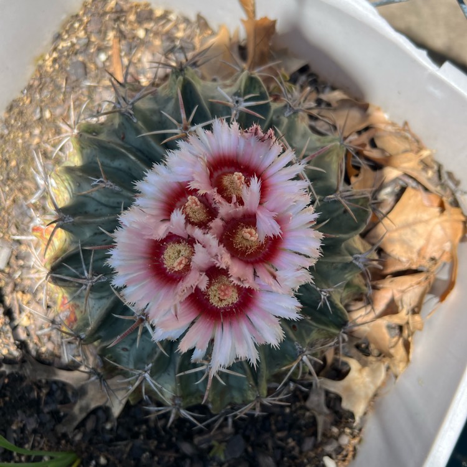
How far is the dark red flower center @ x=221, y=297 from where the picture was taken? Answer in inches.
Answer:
8.4
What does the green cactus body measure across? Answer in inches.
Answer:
5.2
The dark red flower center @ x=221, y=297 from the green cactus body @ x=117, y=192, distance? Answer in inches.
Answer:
2.8
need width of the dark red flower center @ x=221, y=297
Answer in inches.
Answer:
0.8
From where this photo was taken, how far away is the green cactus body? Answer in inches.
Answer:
10.3
